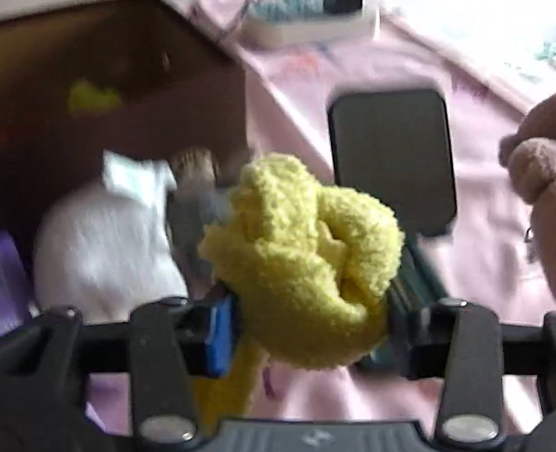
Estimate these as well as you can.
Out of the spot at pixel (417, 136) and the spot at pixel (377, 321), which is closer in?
Of the spot at pixel (417, 136) and the spot at pixel (377, 321), the camera is closer to the spot at pixel (377, 321).
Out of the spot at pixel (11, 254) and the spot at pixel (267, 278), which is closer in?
Of the spot at pixel (11, 254) and the spot at pixel (267, 278), the camera is closer to the spot at pixel (267, 278).
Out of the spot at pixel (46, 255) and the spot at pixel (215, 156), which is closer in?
Of the spot at pixel (46, 255) and the spot at pixel (215, 156), the camera is closer to the spot at pixel (46, 255).
